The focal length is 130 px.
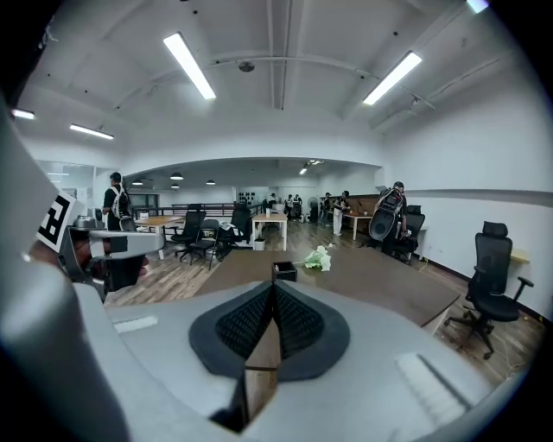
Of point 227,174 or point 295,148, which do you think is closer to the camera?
point 295,148

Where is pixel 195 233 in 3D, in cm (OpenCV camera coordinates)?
(-163.2, 34.4, 249.8)

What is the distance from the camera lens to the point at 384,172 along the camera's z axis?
9.144ft

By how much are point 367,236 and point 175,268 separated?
516.3cm

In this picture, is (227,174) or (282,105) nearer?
(282,105)

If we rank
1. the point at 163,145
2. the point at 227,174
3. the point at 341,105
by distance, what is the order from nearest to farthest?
1. the point at 341,105
2. the point at 163,145
3. the point at 227,174

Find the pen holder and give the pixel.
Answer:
(283, 271)

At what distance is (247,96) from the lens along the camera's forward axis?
2389 millimetres

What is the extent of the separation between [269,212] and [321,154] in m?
1.903

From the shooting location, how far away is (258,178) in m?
5.317

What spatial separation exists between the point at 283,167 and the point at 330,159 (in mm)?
2757

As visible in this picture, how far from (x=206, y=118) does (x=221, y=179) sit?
2.449 meters

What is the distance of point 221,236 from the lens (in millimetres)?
2429

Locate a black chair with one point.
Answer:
(489, 284)

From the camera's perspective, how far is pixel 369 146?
2.755 metres

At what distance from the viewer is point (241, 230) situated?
8.824 ft

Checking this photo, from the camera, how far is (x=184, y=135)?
2705 millimetres

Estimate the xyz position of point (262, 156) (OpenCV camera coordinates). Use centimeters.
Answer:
(-26.3, -138.5, 283.3)

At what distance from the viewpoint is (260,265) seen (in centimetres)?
79.9
